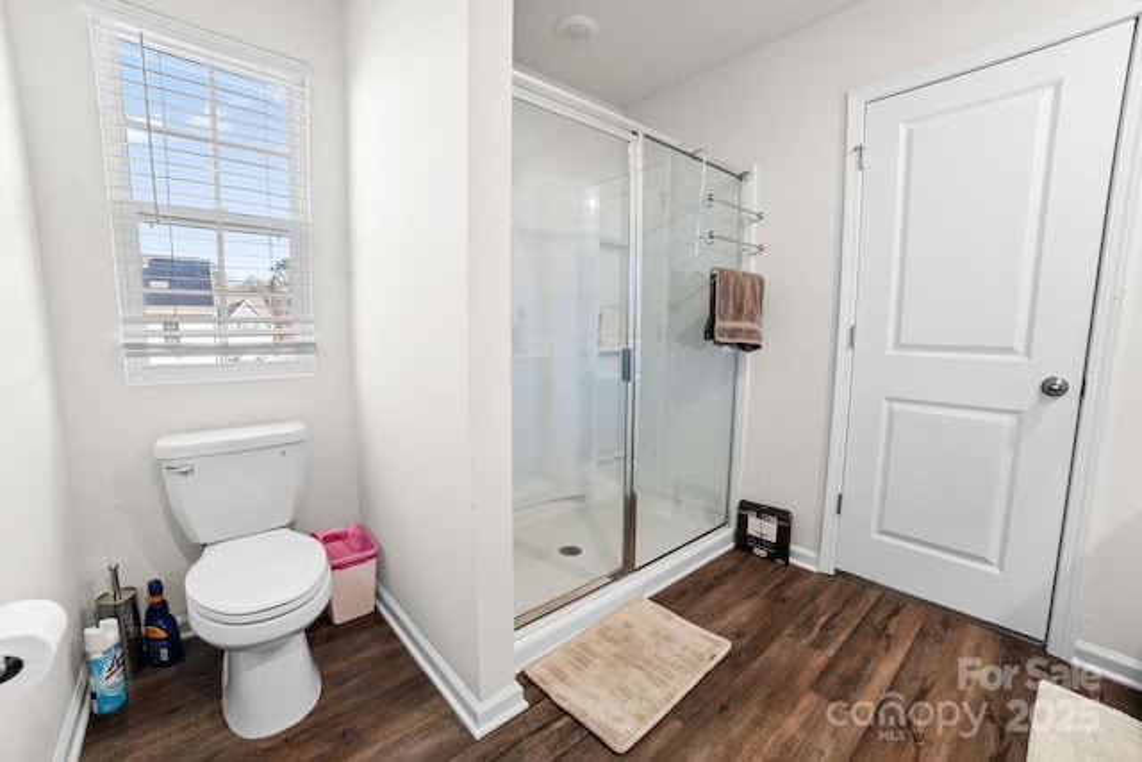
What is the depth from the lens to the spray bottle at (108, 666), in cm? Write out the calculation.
Opposite edges: (100, 620), (111, 714)
Physical size across the line of sight ≈ 28.2 cm
Size in the image = √((111 - 100)² + (714 - 620)²) = 95 px
Focal length ≈ 480 px
Distance from the camera = focal length × physical size / size in the image = 480 × 28.2 / 95 = 142.5 cm
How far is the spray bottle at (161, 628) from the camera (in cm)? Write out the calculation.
Opposite edges: (158, 578), (165, 667)
Physical size across the line of sight ≈ 30.3 cm
Size in the image = √((165 - 158)² + (667 - 578)²) = 89 px
Distance from the camera = focal length × physical size / size in the image = 480 × 30.3 / 89 = 163.4 cm
